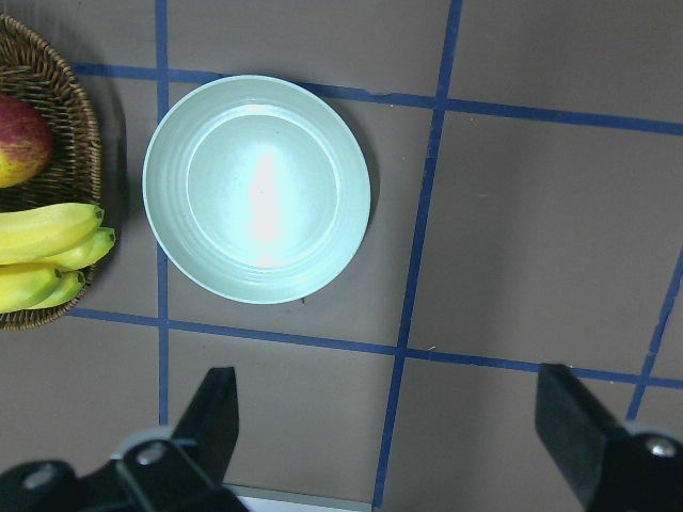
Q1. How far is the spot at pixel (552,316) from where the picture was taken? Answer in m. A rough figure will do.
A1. 0.47m.

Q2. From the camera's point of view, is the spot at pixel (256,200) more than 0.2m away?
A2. Yep.

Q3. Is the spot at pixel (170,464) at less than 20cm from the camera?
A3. Yep.

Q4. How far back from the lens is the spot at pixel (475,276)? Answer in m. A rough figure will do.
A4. 0.47m.

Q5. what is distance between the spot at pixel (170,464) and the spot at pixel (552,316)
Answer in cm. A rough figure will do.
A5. 44cm.

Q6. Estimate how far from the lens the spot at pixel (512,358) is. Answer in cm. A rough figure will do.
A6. 49cm.

